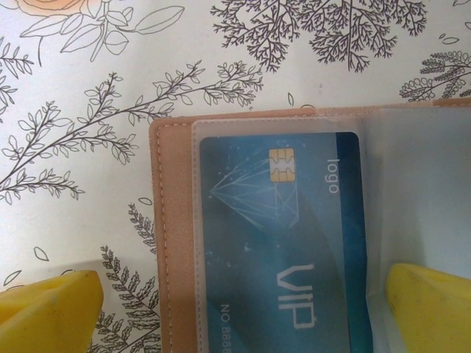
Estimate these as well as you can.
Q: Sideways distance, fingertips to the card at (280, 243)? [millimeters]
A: Right 13mm
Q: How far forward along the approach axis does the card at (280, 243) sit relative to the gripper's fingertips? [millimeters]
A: 10mm
